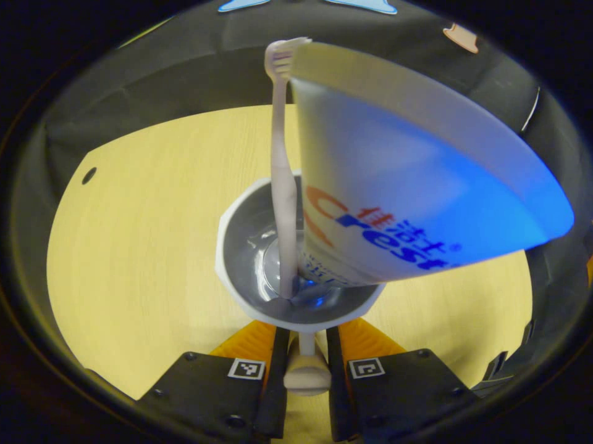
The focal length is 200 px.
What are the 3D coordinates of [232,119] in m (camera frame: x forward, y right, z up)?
(0.357, -0.140, 0.251)

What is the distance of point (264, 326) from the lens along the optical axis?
0.106 meters

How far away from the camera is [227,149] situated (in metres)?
0.305

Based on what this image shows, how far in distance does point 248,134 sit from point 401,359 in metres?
0.399

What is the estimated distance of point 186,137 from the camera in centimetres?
32.4

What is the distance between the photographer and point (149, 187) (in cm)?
25.9

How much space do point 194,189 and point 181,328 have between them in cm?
21.4

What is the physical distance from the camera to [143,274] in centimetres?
19.3

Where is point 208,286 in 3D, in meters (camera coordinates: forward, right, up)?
(0.199, -0.101, -0.082)

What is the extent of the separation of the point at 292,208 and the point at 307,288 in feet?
0.196

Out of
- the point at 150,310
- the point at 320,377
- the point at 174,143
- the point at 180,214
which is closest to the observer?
the point at 320,377

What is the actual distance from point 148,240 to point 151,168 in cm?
16.9

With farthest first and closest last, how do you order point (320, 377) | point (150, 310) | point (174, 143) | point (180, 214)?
point (174, 143)
point (180, 214)
point (150, 310)
point (320, 377)

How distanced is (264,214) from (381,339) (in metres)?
0.105

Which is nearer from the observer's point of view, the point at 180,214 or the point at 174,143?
the point at 180,214

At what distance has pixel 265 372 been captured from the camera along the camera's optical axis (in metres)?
0.061

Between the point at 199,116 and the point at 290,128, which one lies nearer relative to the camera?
the point at 290,128

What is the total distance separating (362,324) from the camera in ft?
0.335

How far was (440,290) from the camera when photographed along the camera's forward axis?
210 mm

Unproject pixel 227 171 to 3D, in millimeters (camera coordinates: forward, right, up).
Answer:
(281, -106, 87)

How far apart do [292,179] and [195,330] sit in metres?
0.212

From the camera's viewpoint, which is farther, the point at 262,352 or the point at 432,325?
the point at 432,325

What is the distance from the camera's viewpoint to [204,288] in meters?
0.197
